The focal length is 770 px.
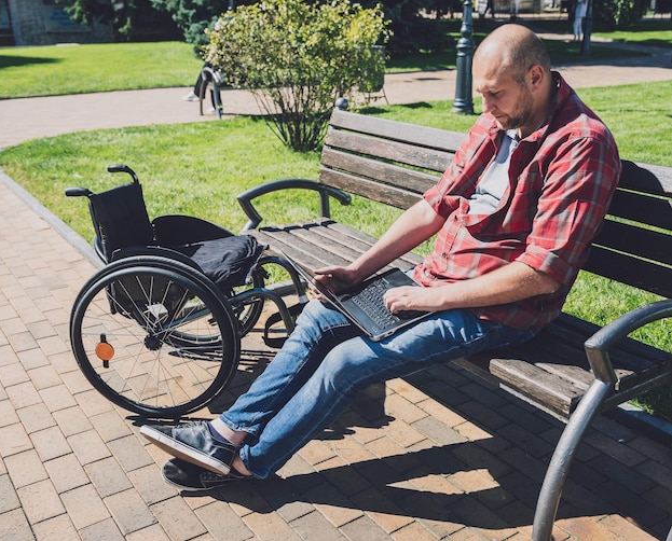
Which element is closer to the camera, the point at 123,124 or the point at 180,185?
the point at 180,185

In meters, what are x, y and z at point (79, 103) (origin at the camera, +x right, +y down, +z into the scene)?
(-4.93, -3.20, 14.75)

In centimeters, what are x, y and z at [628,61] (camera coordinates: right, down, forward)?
(749, -534, 1969)

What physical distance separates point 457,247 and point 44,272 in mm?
3551

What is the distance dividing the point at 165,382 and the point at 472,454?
157 centimetres

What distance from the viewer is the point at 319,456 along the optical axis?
3.17 metres

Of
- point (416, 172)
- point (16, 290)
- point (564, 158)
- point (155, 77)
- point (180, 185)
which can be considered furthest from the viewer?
point (155, 77)

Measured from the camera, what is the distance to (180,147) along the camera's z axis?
9.63 m

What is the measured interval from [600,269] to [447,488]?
1.06 meters

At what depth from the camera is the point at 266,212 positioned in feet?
20.8

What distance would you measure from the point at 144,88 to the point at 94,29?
857 inches

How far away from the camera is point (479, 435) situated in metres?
3.30

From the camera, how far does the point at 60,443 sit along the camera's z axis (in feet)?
10.8

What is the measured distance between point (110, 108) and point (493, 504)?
12.7 meters

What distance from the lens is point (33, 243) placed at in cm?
610

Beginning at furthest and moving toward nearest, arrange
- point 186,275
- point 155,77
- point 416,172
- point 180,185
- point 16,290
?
1. point 155,77
2. point 180,185
3. point 16,290
4. point 416,172
5. point 186,275

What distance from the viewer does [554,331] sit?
2967 mm

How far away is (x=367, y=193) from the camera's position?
173 inches

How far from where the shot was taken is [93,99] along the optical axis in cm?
1542

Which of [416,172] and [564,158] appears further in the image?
[416,172]

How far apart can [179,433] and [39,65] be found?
22.4 m

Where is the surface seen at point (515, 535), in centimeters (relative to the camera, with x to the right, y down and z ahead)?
(62, 92, 267)

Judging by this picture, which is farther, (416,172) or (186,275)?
(416,172)
